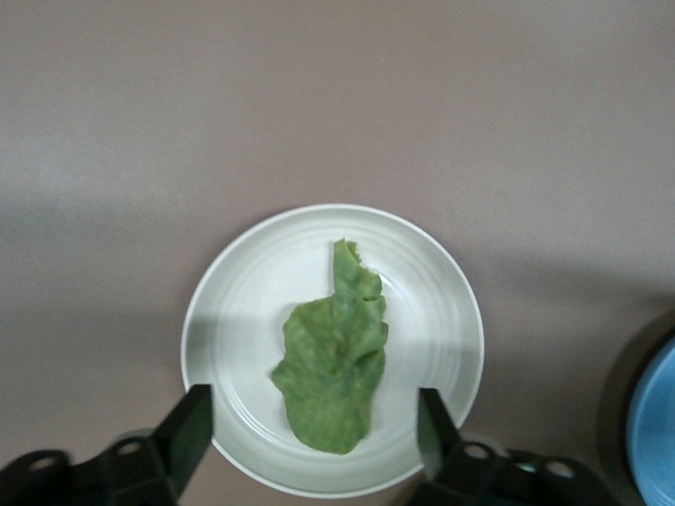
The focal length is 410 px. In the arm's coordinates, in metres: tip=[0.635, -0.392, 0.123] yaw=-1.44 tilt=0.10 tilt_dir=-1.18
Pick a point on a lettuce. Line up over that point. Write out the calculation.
Lettuce: pixel (332, 364)
Spot straight below the gripper: (310, 339)
Gap right in the image ~ 0.014 m
Gap up in the image ~ -0.017 m
Image right, in the arm's axes = (cos(yaw), sin(yaw)) = (cos(-1.44), sin(-1.44)) = (0.130, -0.991)
Image up, in the arm's axes = (-sin(yaw), cos(yaw)) = (0.991, 0.130)
Move = gap right * image right + gap up * image up = 0.014 * (0.130, -0.991) + (-0.017) * (0.991, 0.130) = (-0.015, -0.016) m
New position = tip + move = (0.635, -0.392) + (-0.015, -0.016) = (0.620, -0.408) m
Distance to move = sqrt((-0.015)**2 + (-0.016)**2) = 0.022 m
Lined up already (within 0.02 m)? 0.022 >= 0.02, so no
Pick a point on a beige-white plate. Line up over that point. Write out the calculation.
Beige-white plate: pixel (237, 306)
Spot straight below the gripper: (310, 339)
Gap right in the image ~ -0.048 m
Gap up in the image ~ 0.024 m
Image right, in the arm's axes = (cos(yaw), sin(yaw)) = (cos(-1.44), sin(-1.44)) = (0.130, -0.991)
Image up, in the arm's axes = (-sin(yaw), cos(yaw)) = (0.991, 0.130)
Move = gap right * image right + gap up * image up = -0.048 * (0.130, -0.991) + 0.024 * (0.991, 0.130) = (0.018, 0.051) m
New position = tip + move = (0.635, -0.392) + (0.018, 0.051) = (0.653, -0.341) m
Distance to move = sqrt(0.018**2 + 0.051**2) = 0.054 m
Lined up already (within 0.02 m)? 0.054 >= 0.02, so no
